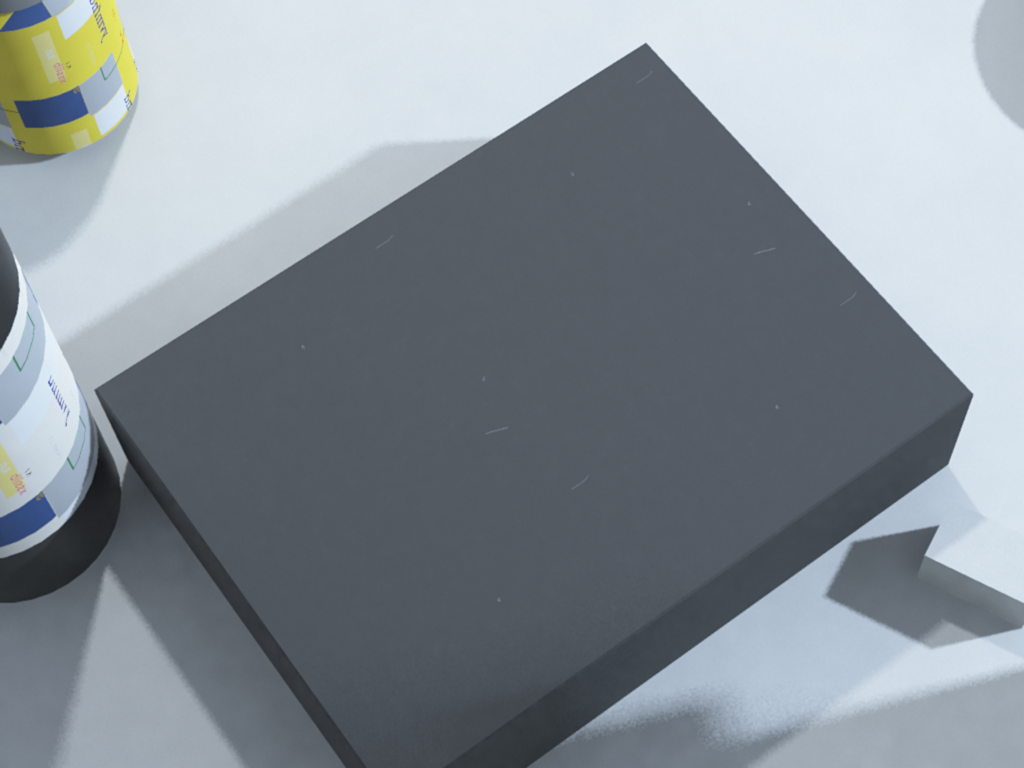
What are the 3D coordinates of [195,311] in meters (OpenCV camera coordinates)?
(-0.118, -0.027, 0.792)

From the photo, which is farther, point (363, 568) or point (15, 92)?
point (15, 92)

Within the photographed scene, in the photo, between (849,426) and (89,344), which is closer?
(849,426)

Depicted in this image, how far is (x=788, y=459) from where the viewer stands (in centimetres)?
69.3

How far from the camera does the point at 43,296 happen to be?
2.616 ft

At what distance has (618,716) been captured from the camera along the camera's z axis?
0.717 meters

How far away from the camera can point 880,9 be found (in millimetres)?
842

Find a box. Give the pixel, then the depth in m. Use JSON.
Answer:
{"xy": [534, 428], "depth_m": 0.702}

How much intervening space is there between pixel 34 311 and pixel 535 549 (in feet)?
0.571

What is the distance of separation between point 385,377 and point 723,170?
5.54 inches

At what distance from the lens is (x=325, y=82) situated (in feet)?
2.742

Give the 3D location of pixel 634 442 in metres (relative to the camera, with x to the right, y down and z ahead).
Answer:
(0.040, 0.019, 0.698)

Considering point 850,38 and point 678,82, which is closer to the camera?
point 678,82

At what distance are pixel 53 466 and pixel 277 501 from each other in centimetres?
7.3

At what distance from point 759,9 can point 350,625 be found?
12.60 inches

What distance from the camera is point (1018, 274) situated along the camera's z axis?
78.7 cm

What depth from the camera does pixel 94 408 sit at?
2.545 feet

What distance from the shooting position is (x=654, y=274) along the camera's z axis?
726 millimetres
